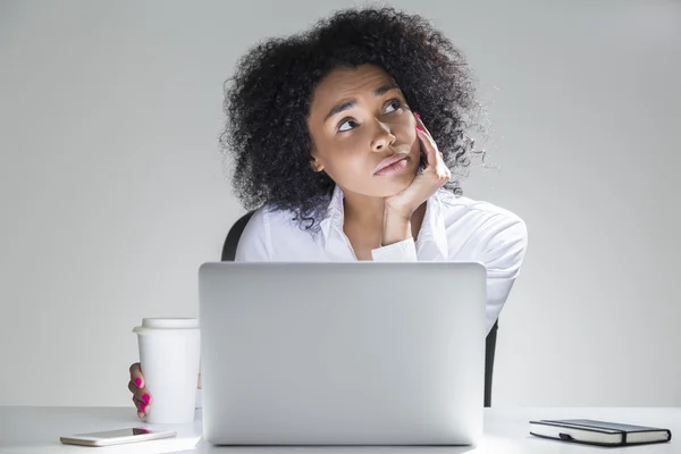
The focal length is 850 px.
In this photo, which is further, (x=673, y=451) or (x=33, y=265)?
(x=33, y=265)

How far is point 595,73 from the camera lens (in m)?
4.03

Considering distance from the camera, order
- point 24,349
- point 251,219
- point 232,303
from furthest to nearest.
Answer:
1. point 24,349
2. point 251,219
3. point 232,303

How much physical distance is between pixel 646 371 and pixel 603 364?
0.73 ft

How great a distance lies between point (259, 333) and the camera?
105 cm

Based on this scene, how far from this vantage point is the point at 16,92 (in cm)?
392

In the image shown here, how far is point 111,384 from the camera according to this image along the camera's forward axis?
3.83 m

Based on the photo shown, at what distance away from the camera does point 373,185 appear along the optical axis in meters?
2.30

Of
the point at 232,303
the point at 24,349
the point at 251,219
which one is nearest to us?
the point at 232,303

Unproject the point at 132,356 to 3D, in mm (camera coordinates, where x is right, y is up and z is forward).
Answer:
(-938, -585, 3830)

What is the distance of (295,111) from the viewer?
2.50 m

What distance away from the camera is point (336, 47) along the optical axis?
246 cm

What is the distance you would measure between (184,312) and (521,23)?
2.07 metres

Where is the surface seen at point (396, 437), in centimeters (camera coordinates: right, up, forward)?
(7, -26, 107)

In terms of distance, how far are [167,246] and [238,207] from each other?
371mm

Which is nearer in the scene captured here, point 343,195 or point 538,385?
point 343,195

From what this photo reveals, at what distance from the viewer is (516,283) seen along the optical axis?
3889 millimetres

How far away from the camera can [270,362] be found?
3.45 ft

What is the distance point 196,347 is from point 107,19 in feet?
9.65

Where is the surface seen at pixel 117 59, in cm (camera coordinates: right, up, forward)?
(-103, 77, 393)

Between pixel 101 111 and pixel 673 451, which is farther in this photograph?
pixel 101 111

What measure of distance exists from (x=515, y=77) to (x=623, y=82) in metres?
0.52

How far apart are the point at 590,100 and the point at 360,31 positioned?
187 cm
